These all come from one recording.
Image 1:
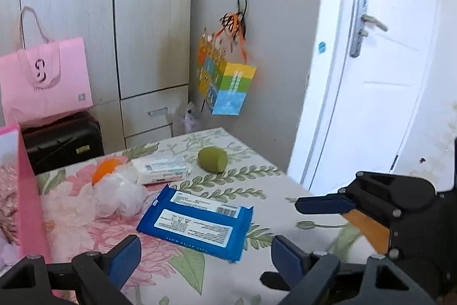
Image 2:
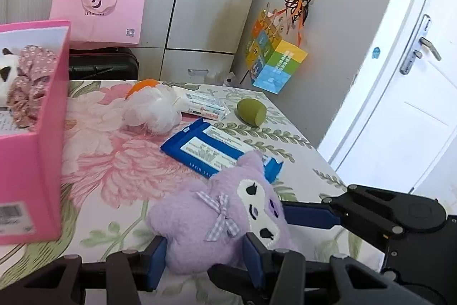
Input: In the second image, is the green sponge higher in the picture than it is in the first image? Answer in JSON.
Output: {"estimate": "yes"}
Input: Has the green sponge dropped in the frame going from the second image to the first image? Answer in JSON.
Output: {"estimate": "yes"}
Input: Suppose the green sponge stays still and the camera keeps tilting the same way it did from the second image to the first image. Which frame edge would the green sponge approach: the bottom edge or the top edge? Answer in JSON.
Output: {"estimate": "the bottom edge"}
